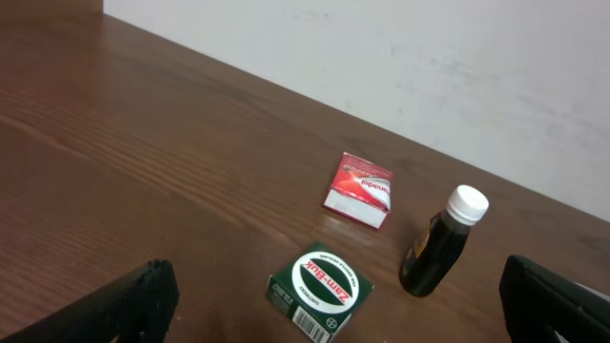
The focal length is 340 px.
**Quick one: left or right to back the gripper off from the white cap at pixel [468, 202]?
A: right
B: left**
B

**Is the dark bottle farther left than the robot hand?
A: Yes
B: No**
B

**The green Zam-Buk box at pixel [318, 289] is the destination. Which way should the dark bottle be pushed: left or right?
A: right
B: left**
B

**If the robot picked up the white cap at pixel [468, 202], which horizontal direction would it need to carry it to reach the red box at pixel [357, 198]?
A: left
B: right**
A

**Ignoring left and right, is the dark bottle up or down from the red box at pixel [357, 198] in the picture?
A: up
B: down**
B

